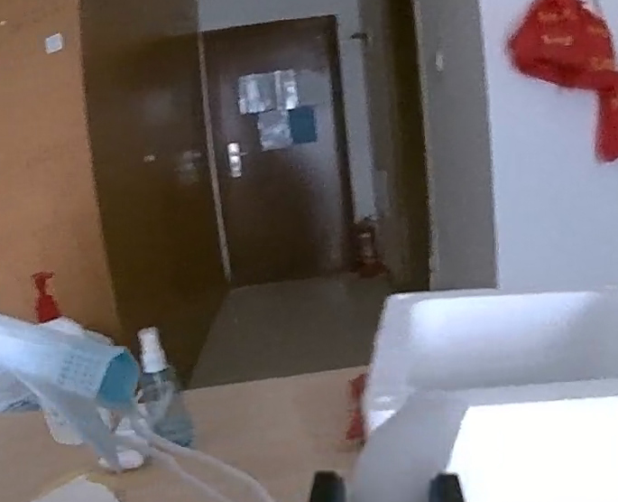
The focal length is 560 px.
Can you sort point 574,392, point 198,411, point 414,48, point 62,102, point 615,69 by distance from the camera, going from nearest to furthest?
point 574,392, point 198,411, point 615,69, point 62,102, point 414,48

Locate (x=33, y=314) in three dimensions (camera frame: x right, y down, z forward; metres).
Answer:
(-0.987, 0.187, 1.796)

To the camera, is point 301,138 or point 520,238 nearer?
point 520,238

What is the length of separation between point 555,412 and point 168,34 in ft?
10.375

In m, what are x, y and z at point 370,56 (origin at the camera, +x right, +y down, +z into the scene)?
(0.389, -1.367, 3.690)

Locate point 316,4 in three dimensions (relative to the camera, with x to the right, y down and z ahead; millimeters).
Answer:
(3, -1924, 4006)

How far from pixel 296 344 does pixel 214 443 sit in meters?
2.420

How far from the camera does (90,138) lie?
1726 millimetres

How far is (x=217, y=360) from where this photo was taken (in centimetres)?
285.4

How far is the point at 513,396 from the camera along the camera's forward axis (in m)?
0.225

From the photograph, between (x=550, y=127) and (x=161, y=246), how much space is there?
5.639 feet

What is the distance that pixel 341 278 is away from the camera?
13.788ft

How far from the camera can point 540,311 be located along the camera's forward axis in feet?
1.203

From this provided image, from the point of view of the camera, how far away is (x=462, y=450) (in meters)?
0.229

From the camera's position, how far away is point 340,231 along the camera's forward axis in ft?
14.101

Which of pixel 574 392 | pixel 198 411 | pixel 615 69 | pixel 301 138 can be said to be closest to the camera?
pixel 574 392

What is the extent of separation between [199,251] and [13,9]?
1.992 metres

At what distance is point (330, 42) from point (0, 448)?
12.969ft

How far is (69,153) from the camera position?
170.6 centimetres

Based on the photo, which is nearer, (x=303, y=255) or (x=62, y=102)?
(x=62, y=102)

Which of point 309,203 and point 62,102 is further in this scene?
point 309,203

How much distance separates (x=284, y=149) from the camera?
4191 millimetres

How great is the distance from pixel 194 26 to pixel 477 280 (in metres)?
2.941
